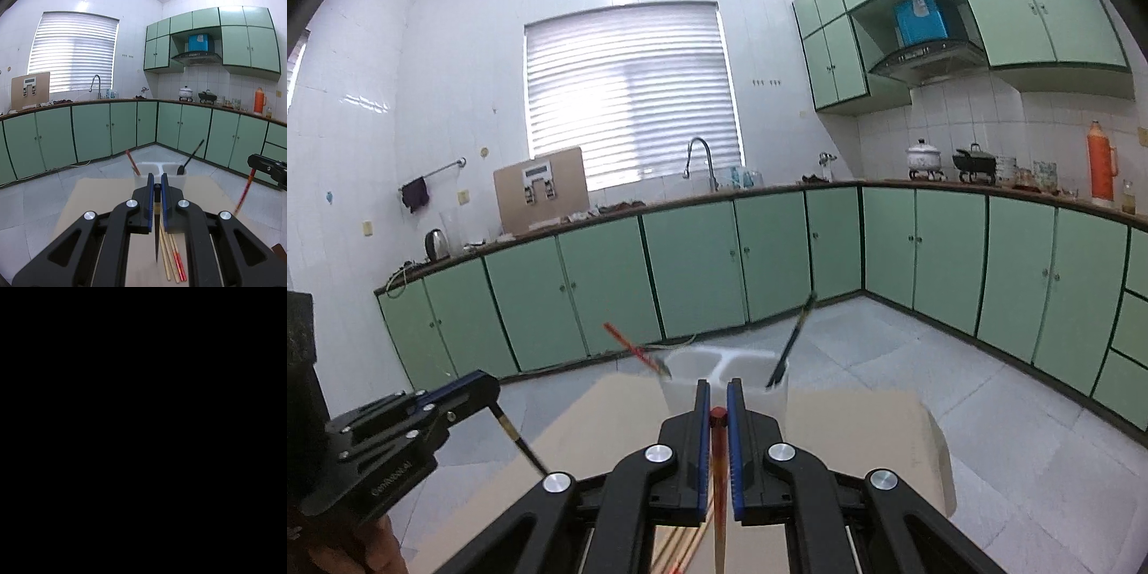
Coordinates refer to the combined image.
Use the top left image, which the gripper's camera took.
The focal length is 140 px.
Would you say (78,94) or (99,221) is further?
(78,94)

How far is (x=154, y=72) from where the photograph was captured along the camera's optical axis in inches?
98.95

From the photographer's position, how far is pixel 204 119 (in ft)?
5.218

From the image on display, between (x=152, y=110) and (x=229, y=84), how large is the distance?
1.320 meters

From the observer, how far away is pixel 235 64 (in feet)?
3.788

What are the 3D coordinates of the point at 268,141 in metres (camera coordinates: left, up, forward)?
(-1.336, 0.026, 1.010)

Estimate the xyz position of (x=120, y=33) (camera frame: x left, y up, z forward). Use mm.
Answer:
(481, 1956, 1820)

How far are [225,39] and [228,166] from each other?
5.575 ft

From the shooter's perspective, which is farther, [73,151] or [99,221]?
[73,151]

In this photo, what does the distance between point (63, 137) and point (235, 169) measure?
2063 mm

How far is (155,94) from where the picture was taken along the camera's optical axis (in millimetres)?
2786

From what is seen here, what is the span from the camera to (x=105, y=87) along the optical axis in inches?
80.57

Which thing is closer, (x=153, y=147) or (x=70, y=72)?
(x=70, y=72)

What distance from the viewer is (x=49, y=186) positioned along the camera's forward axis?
3.653ft

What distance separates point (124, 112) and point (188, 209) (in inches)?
70.51

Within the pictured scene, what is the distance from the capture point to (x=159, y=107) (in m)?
2.166

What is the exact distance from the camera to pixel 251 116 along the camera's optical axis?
111.6 cm
